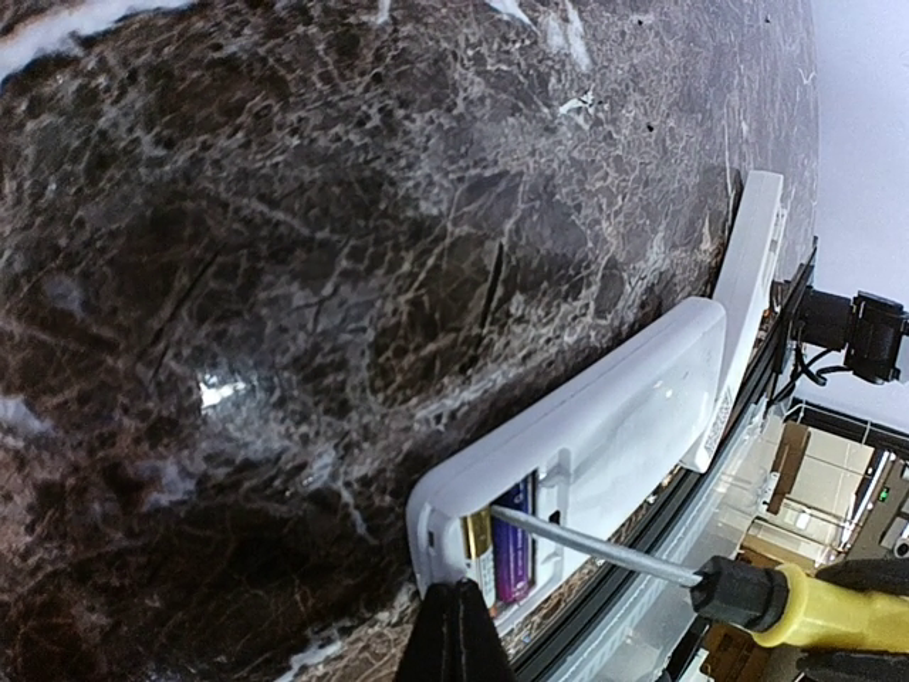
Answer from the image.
Question: If the picture were rotated 270 degrees clockwise, would the yellow-handled screwdriver at (787, 607) appear below or above the purple battery at (513, 553)?
Answer: above

Question: If the aim is to nudge the yellow-handled screwdriver at (787, 607) so it ends up further from the purple battery at (513, 553), should the gripper contact the yellow-handled screwdriver at (787, 607) on its left or right side from the camera's perspective?
Answer: left

